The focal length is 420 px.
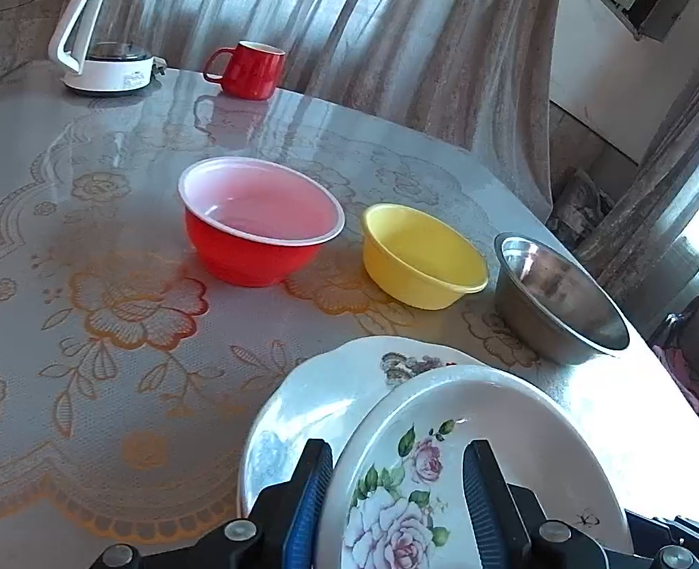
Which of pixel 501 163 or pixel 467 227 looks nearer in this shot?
pixel 467 227

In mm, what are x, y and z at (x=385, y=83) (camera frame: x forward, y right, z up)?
(1672, 131, 871)

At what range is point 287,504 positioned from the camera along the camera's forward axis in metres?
0.08

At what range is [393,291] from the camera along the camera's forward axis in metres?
0.33

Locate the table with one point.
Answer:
(25, 272)

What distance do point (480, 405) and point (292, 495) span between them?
88 mm

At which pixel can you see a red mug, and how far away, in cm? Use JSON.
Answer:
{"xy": [248, 70], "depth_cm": 58.4}

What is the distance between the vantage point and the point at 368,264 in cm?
33.3

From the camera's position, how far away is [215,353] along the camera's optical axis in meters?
0.23

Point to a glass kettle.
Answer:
(111, 35)

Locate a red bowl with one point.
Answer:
(261,227)

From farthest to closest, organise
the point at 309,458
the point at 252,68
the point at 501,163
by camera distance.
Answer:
the point at 501,163 > the point at 252,68 > the point at 309,458

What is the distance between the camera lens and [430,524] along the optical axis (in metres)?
0.12

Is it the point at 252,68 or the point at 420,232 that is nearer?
the point at 420,232

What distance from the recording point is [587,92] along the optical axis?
2132 mm

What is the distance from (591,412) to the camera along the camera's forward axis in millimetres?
318

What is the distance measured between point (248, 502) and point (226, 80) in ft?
2.09

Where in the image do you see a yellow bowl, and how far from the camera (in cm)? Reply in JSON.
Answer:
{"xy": [422, 255], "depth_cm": 38.7}

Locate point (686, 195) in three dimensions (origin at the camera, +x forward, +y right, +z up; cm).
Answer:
(177.3, 185.4, 57.8)

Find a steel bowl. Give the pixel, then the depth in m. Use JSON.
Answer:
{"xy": [559, 299], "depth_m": 0.403}

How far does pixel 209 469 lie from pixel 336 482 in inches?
4.09

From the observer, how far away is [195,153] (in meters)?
0.41

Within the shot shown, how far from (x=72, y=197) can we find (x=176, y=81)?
408 millimetres
